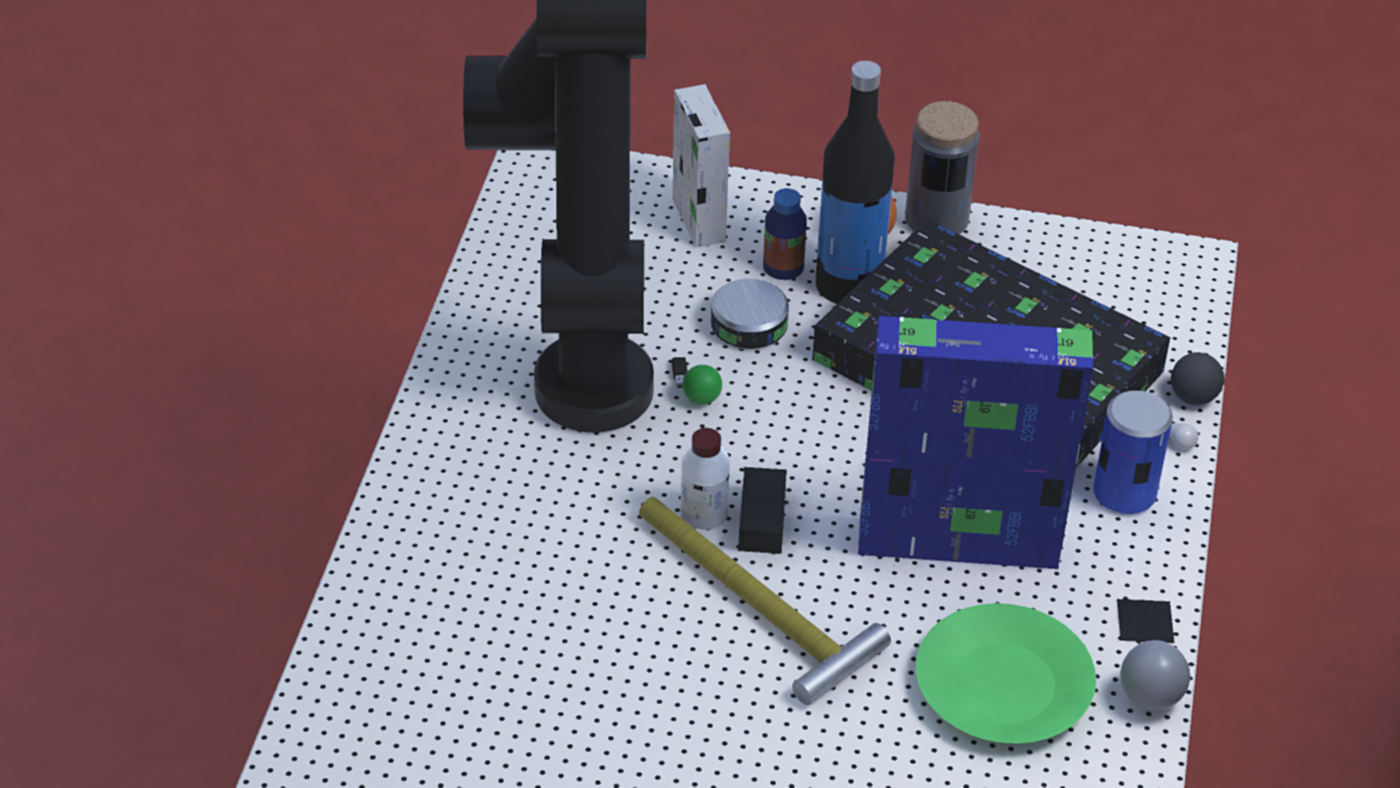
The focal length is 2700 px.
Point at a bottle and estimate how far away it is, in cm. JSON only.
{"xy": [785, 236], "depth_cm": 297.7}
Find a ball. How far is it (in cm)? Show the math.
Location: (1155, 675)
Opposite edges: (1120, 675), (1189, 675)
Apparent size = 1189 - 1120 = 69 px
True size ≈ 6.5 cm
Depth = focal length · true size / apparent size = 2700 · 6.5 / 69 = 254.3 cm
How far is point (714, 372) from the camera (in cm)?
286.0
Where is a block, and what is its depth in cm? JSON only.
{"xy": [762, 510], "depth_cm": 272.9}
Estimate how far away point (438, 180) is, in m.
4.153
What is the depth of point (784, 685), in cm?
261.0
